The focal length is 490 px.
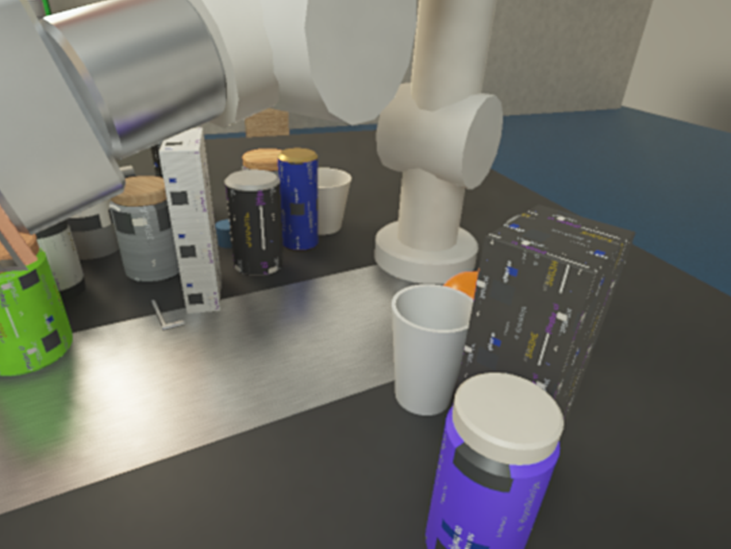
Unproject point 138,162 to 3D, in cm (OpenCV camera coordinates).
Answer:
(-47.3, -23.2, 101.9)

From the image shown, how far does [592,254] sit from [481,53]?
34.4cm

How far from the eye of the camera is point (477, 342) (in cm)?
32.6

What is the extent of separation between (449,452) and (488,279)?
0.10m

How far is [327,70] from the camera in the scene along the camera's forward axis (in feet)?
0.86

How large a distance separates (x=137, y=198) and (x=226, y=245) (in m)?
0.16

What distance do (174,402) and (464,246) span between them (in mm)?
404

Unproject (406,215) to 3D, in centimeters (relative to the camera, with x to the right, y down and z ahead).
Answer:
(5.2, -7.5, 63.2)

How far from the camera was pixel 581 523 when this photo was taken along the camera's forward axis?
1.138ft

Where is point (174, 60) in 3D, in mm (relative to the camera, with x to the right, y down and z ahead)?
(-90, -101, 234)

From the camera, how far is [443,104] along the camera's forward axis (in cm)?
55.1

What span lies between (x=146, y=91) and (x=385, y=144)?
0.39 m

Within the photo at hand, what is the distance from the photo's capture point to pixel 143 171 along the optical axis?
976mm

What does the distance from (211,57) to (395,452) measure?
30.9cm

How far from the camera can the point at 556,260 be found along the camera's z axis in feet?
0.89

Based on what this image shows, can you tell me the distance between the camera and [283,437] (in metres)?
0.40

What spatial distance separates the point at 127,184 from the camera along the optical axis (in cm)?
57.5

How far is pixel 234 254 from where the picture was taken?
62.6 cm
